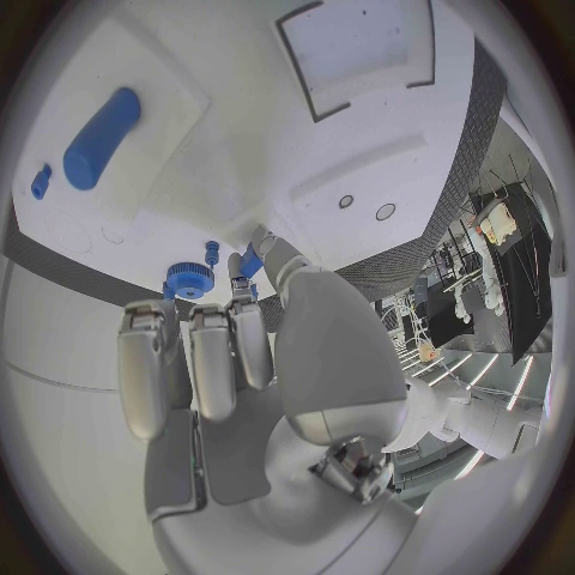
Q1. With the spot at (164, 187) as zero, what's the depth of the spot at (158, 278)?
A1. roughly 9.6 centimeters

Q2. Give the depth of the spot at (201, 236) relative to the camera.
A2. roughly 14.0 centimeters

Q3. Please report the distance between the lens and the blue gear at (188, 279).
A3. roughly 17.5 centimeters

